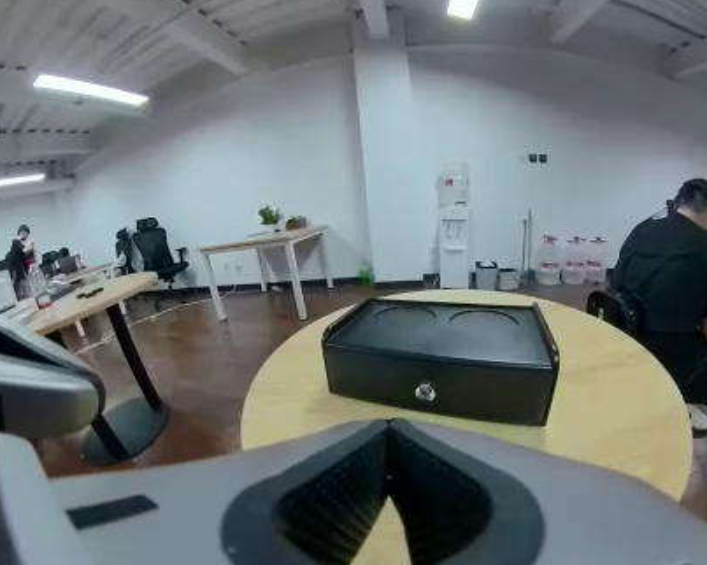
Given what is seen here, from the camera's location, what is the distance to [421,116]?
95.81 inches

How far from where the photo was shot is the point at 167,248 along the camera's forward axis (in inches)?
142.81

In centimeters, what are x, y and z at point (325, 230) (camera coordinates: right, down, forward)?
(-32.8, -59.7, 305.0)

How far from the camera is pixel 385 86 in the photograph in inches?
89.77

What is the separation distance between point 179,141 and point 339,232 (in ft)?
8.493

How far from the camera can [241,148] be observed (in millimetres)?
2960

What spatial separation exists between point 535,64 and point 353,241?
282.3cm

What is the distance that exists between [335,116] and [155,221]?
9.836ft

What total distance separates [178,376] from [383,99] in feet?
9.670

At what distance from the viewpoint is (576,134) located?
2.036 meters

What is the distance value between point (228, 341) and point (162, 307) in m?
1.876

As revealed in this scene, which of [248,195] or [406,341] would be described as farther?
[248,195]

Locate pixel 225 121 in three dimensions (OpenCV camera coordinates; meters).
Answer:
(-1.608, -1.965, 2.900)

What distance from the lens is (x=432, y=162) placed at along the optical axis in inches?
100.01

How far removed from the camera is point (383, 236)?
9.090 feet

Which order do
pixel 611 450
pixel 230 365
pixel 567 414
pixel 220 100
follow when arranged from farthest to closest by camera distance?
pixel 220 100
pixel 230 365
pixel 567 414
pixel 611 450

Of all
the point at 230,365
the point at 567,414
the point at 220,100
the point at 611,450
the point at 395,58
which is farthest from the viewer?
the point at 220,100

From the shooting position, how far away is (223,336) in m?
2.240

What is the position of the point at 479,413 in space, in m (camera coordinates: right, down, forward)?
(0.121, 0.128, 0.223)

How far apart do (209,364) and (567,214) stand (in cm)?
363.5

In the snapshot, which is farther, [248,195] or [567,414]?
[248,195]

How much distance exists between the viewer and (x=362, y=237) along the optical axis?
2.989 meters
